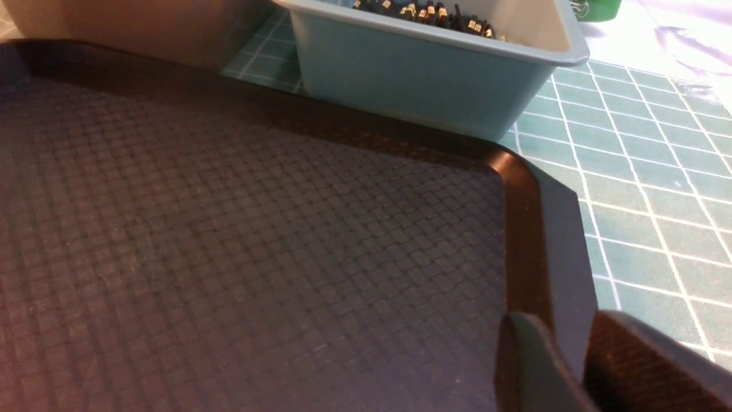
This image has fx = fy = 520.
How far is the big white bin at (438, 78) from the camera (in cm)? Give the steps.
Real size ≈ 18.9 cm
Edge pixels: (301, 69), (553, 69)
Apparent size = 553 − 301 = 252 px
Depth = focal length × real size ÷ apparent size = 520 × 18.9 ÷ 252 = 39.0 cm
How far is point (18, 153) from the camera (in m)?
0.326
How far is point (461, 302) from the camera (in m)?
0.294
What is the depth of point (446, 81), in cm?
38.9
